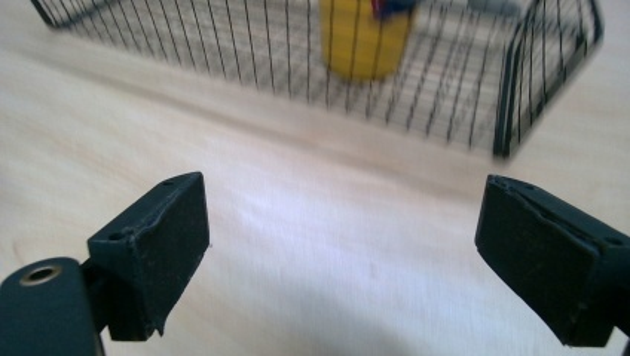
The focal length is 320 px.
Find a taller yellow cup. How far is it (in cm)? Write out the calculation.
Location: (364, 40)
Opposite edges: (323, 40), (406, 40)
Size in pixels = 406 - 323 = 83 px
True size ≈ 5.5 cm
Distance from the camera = focal length · true size / size in pixels = 320 · 5.5 / 83 = 21.2 cm
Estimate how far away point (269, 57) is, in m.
0.25
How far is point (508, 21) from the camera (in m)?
0.29
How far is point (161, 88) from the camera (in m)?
0.23
